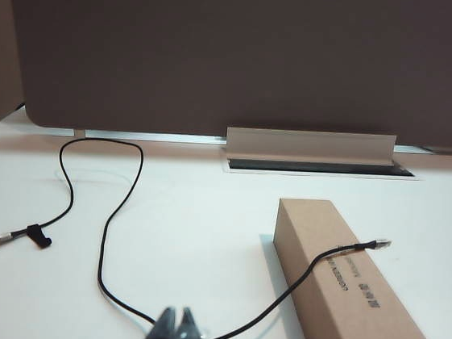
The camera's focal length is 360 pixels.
Question: Determine whether the cardboard box near column 352, row 296 is within 10 centimeters of the end-effector fingertips. (yes/no)
Answer: no

